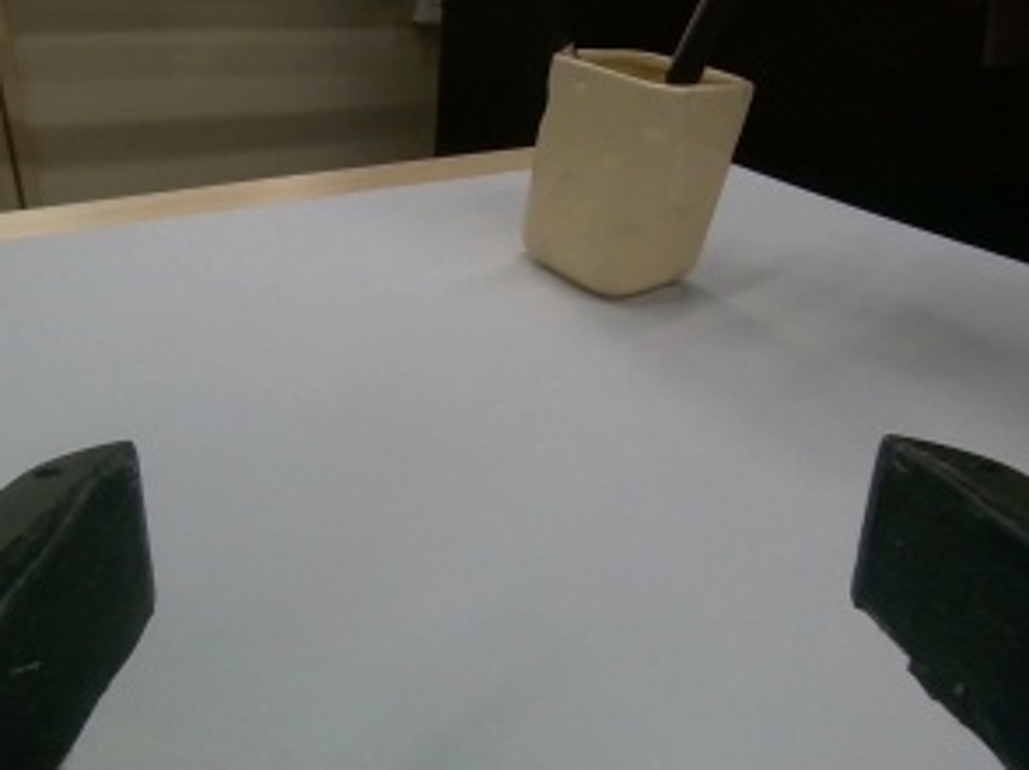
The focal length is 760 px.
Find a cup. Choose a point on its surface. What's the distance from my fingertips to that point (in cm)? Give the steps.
Where the fingertips would meet: pixel (492, 471), depth ~ 11.4 cm
Cup: pixel (635, 145), depth ~ 35.7 cm
Forward = object depth - fingertip depth = 35.7 - 11.4 = 24.3 cm
Right of the fingertips ~ 8.8 cm
Down from the fingertips ~ -13.8 cm
Distance = sqrt(forward**2 + right**2 + down**2) = sqrt(24.3**2 + 8.8**2 + (-13.8)**2) = 29.3 cm
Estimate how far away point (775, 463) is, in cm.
29.8
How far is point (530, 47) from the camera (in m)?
1.237
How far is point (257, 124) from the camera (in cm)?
160.0
